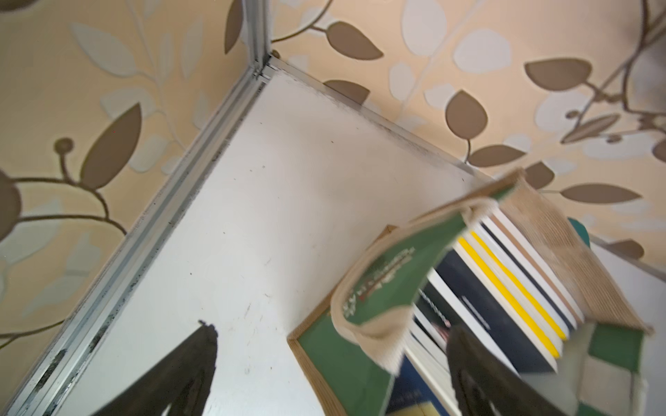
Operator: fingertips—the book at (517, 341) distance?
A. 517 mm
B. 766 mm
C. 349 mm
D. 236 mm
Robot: D. 236 mm
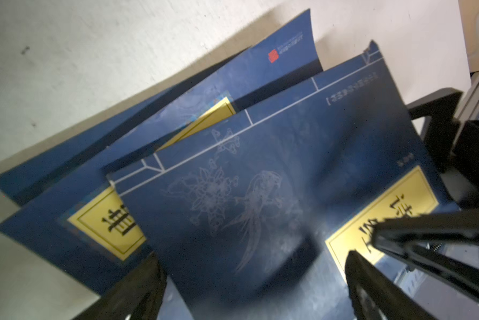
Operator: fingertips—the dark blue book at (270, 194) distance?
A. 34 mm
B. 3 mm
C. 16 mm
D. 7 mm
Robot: A. 34 mm
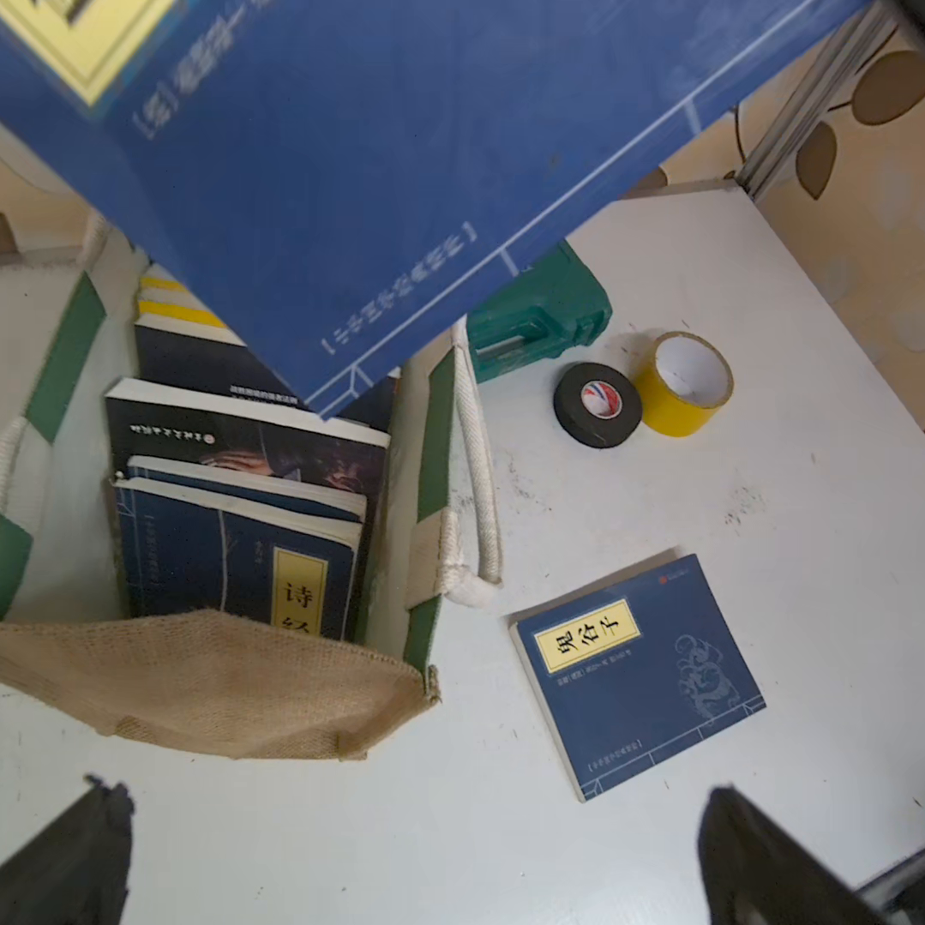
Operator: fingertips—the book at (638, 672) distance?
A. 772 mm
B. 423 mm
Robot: B. 423 mm
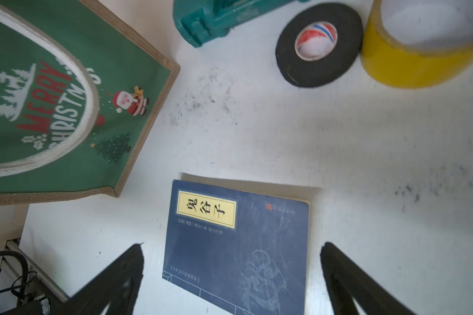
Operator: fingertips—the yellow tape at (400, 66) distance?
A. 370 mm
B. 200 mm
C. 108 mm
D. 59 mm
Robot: B. 200 mm
